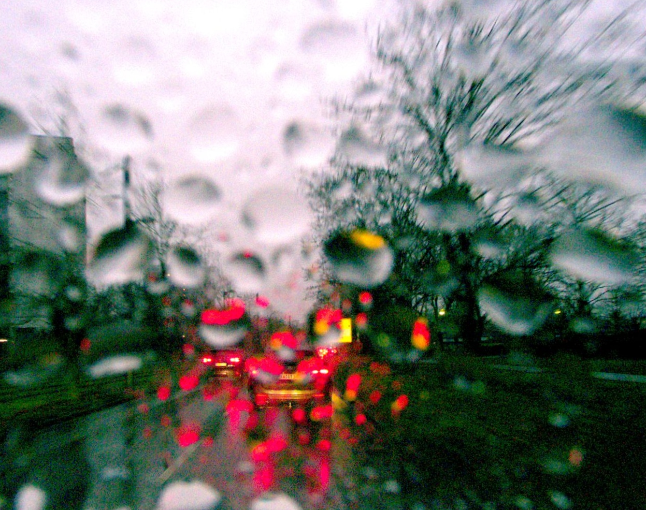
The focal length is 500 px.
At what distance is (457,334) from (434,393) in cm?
3539

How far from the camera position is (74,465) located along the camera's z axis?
12.0m

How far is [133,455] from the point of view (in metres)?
6.68

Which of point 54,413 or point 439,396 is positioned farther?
point 439,396

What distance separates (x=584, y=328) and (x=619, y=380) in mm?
20043

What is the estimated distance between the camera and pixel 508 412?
979 cm

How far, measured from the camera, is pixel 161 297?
22.9 m

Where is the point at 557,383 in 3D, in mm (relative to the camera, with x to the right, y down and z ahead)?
(7447, 4093, 16478)

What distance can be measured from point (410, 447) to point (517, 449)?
55.2 inches

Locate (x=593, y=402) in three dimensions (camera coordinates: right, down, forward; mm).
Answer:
(6094, 3322, 11657)

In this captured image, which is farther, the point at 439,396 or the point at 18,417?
the point at 439,396

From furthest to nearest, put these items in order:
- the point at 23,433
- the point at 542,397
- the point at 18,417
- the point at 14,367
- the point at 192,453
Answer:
the point at 14,367
the point at 542,397
the point at 18,417
the point at 23,433
the point at 192,453

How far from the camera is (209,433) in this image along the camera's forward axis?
29.2ft

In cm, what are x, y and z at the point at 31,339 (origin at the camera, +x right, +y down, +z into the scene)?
(-2706, 745, 4352)

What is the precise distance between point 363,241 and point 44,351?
4341 centimetres

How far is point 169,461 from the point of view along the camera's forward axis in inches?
248

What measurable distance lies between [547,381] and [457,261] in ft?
17.7

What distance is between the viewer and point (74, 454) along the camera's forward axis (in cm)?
1204

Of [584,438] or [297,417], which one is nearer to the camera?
[584,438]

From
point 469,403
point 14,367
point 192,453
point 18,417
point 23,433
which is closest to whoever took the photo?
point 192,453

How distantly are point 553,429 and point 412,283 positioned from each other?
12.9 meters

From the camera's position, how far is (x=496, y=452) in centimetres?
641

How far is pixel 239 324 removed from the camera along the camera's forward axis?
9.95 meters
